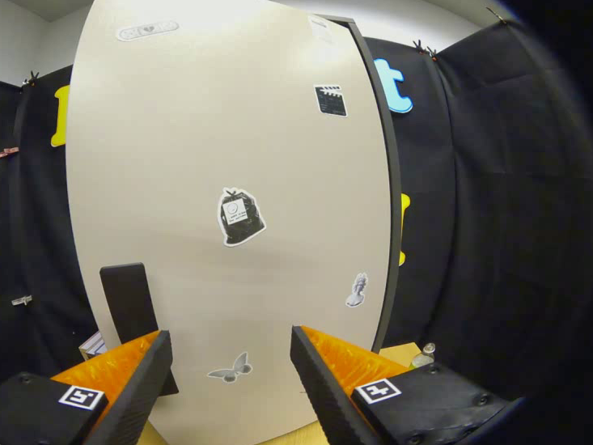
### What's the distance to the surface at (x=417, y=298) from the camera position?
106.2 cm

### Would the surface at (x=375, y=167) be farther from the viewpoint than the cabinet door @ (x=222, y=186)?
yep

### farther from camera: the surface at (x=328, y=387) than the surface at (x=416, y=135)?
nope

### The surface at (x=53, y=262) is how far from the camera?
62.7 cm

